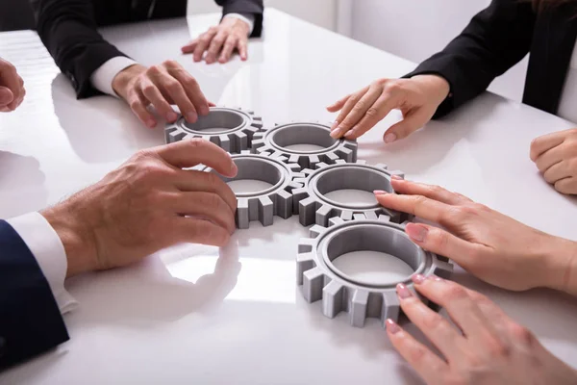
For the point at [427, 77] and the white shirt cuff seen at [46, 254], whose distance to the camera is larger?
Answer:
The point at [427, 77].
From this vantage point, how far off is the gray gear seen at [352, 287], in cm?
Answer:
About 56.3 centimetres.
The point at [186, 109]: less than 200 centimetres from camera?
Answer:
Yes.
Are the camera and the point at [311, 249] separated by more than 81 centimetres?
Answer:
No.
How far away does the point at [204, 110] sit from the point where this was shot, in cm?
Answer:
About 82.8 centimetres.
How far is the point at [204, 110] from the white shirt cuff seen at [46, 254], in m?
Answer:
About 0.292 metres.
